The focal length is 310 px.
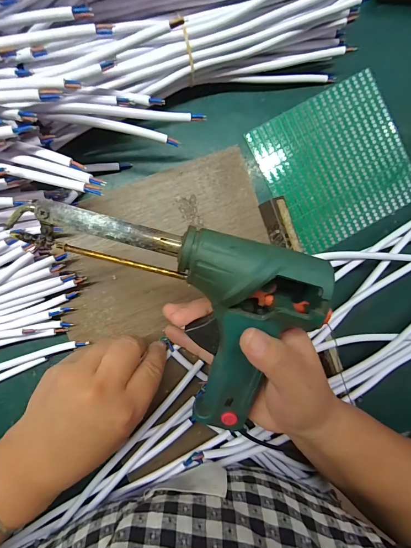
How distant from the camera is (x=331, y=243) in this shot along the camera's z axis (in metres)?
0.305

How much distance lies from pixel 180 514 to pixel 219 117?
314 mm

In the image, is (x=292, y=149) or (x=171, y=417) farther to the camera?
(x=292, y=149)

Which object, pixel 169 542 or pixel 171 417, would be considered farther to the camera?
pixel 171 417

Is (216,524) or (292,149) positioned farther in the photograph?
(292,149)

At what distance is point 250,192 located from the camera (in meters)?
0.286

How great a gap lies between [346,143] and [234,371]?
0.788 feet

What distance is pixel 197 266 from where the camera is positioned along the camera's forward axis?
17.0cm

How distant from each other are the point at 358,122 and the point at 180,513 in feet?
1.158

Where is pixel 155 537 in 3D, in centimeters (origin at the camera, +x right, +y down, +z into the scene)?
(-3.0, 15.8, 17.2)

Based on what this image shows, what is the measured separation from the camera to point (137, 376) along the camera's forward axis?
21.1 cm

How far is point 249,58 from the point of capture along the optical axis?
0.269 m

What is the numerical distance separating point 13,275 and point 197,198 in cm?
16.7

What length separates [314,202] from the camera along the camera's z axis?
303 mm

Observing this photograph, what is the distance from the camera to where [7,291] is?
0.240m

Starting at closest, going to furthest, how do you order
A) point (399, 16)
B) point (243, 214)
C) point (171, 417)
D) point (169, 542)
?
point (169, 542) < point (171, 417) < point (243, 214) < point (399, 16)

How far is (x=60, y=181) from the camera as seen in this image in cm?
21.6

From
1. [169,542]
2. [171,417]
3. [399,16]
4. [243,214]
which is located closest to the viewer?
[169,542]

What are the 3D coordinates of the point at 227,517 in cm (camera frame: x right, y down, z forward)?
(1.4, 15.4, 18.4)

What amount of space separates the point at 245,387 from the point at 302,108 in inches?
10.02

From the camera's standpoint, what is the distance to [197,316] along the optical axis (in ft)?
0.675

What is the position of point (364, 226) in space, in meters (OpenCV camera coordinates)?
(0.152, -0.044, 0.311)

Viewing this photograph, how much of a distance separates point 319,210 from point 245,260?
16.9 cm
